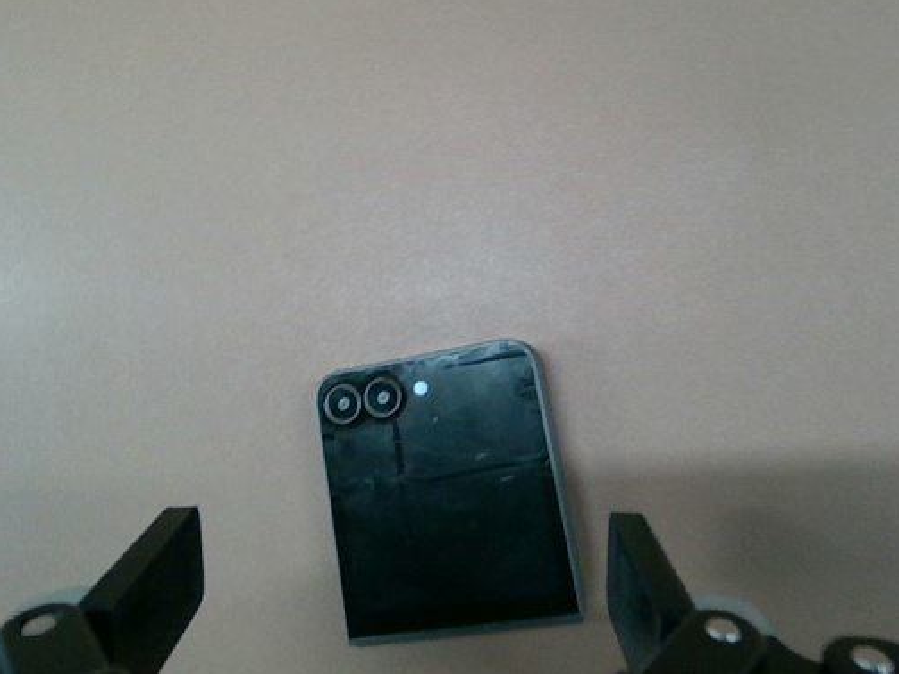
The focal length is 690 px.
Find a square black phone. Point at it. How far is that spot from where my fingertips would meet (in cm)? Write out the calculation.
Where the fingertips would meet: pixel (410, 530), depth: about 16.4 cm
Square black phone: pixel (442, 467), depth: about 21.5 cm
Ahead = object depth - fingertip depth = 21.5 - 16.4 = 5.1 cm
Right of the fingertips: about 0.6 cm
Down from the fingertips: about -0.1 cm
Distance = sqrt(ahead^2 + right^2 + down^2) = sqrt(5.1^2 + 0.6^2 + (-0.1)^2) = 5.1 cm
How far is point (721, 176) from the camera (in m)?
0.222
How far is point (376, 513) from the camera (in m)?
0.218
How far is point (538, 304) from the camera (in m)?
0.229
